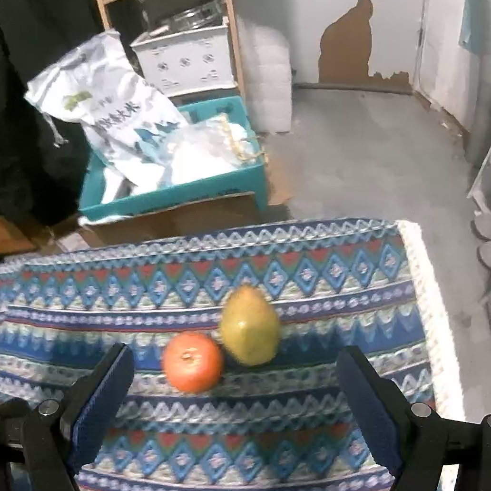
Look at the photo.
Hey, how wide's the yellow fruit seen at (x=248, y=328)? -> 60 millimetres
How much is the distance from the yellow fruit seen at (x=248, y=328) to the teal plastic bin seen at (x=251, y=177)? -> 307 millimetres
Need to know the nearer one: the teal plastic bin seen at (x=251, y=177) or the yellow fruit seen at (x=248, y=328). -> the yellow fruit
